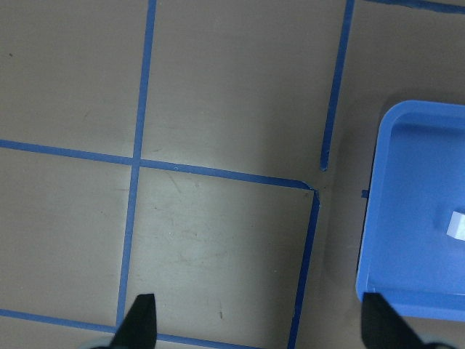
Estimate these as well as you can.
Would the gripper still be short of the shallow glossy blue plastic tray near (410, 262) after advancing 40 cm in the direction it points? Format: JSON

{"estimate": false}

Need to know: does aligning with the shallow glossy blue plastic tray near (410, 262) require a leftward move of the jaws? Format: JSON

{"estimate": false}

